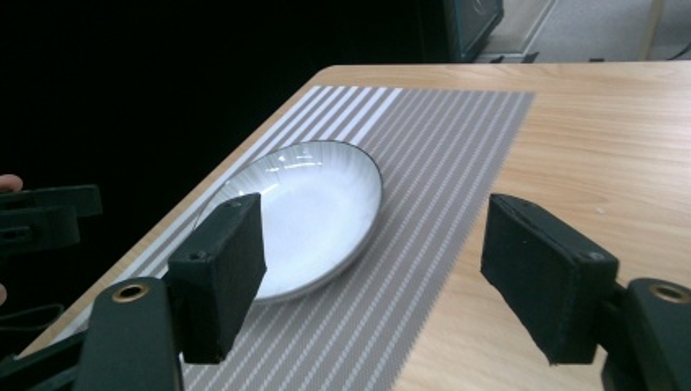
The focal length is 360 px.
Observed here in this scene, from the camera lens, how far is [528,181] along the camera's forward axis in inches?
10.99

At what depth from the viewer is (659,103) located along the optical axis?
29.2cm

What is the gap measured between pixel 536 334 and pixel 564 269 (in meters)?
0.02

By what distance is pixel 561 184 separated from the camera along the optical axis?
26.8 centimetres

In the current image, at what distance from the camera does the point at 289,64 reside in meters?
1.31

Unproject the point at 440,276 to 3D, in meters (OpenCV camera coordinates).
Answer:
(0.067, 0.057, 0.247)

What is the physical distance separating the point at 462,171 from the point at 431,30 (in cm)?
120.5

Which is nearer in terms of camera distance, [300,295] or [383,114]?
[300,295]

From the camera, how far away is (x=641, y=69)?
1.077 feet

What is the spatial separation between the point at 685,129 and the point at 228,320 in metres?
0.35

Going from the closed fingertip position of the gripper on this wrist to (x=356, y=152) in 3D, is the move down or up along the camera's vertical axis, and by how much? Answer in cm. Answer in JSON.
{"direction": "up", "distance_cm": 4.6}

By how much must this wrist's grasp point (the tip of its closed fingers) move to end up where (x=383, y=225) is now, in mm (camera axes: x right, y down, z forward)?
(24, 19, 184)

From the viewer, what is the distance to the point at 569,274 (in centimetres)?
6.8

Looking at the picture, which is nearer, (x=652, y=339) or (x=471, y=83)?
(x=652, y=339)

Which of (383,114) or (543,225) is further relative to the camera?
(383,114)

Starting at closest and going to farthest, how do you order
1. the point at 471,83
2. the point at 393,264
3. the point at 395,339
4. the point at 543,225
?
the point at 543,225 → the point at 395,339 → the point at 393,264 → the point at 471,83

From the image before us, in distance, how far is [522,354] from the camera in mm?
198

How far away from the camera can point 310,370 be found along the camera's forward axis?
0.753 feet

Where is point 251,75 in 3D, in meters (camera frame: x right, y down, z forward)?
(-0.321, -0.412, 1.218)

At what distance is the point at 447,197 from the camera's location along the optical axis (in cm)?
29.4

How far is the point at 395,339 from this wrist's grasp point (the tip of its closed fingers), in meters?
0.14

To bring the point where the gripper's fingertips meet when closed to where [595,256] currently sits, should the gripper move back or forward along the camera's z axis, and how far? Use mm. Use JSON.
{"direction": "back", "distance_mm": 46}

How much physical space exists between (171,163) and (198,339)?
3.776 ft

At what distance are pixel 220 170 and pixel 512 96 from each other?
34.5 cm

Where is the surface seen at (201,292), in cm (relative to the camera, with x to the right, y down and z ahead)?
(-2.8, 1.9, 6.8)

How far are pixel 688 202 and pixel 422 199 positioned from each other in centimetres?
17.2

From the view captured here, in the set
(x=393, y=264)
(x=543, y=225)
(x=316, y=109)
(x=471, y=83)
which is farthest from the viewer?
(x=316, y=109)
